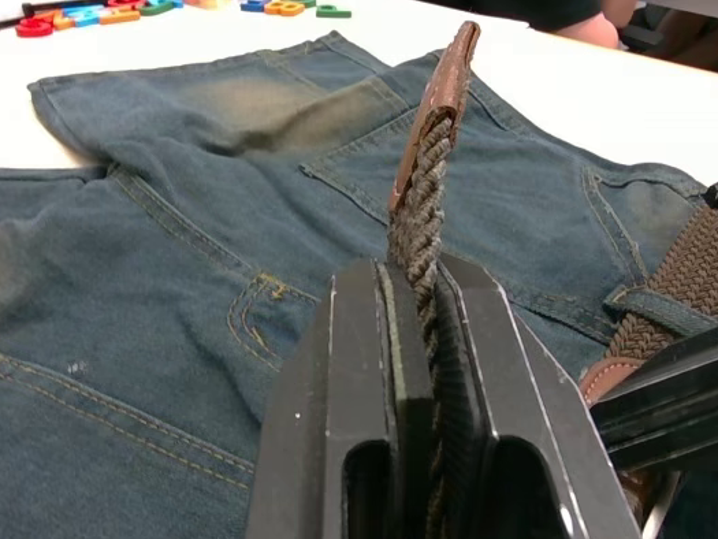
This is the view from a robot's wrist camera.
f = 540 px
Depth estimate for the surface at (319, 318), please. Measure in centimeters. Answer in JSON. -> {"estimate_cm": 7.2}
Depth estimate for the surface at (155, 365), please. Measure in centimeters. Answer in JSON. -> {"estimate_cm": 20.3}
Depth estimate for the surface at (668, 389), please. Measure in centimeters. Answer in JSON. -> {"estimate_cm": 14.7}
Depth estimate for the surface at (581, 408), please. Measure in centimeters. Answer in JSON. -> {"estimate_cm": 6.2}
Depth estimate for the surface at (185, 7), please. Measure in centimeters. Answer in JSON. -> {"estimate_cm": 60.9}
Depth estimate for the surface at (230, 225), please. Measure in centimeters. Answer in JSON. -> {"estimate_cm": 26.4}
